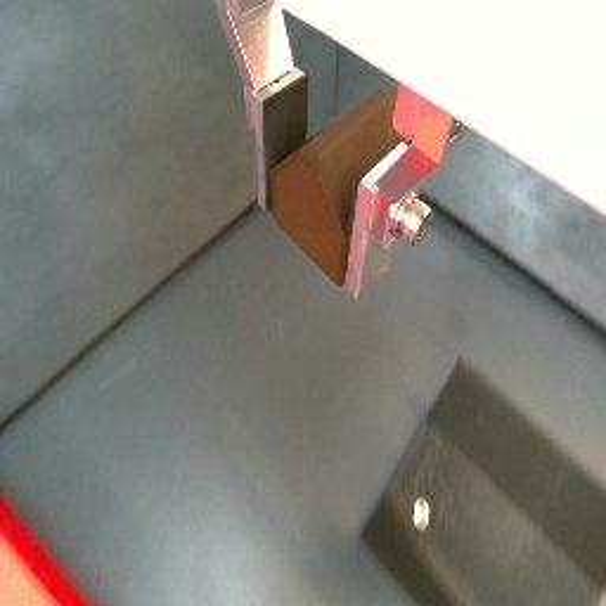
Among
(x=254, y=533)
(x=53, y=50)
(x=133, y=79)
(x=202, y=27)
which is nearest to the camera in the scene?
(x=254, y=533)

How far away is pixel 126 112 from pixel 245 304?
0.142 meters

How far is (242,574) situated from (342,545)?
6.1 cm

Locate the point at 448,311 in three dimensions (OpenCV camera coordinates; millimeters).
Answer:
(127, 4, 308)

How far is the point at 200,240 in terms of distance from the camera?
1.046 ft

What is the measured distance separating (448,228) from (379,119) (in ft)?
0.794

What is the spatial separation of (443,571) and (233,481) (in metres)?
0.132

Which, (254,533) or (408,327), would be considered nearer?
(254,533)

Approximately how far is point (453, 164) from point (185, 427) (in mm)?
288

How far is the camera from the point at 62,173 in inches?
10.22

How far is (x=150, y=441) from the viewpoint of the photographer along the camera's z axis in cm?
25.2

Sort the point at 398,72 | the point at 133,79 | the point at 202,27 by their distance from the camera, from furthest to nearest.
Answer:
the point at 202,27, the point at 133,79, the point at 398,72

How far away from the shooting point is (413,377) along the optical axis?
0.280m

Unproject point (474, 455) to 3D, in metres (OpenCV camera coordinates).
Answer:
(0.118, 0.075, 0.243)

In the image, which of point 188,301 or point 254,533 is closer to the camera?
point 254,533

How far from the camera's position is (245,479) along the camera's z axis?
243mm

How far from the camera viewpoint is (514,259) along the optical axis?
320 mm

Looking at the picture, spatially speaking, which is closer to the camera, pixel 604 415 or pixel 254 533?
pixel 254 533

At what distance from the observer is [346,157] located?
0.129 meters

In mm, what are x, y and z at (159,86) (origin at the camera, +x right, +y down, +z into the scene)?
(-108, -131, 293)

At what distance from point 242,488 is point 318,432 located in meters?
0.058

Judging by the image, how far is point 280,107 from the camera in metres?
0.133

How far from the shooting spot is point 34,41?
0.813ft
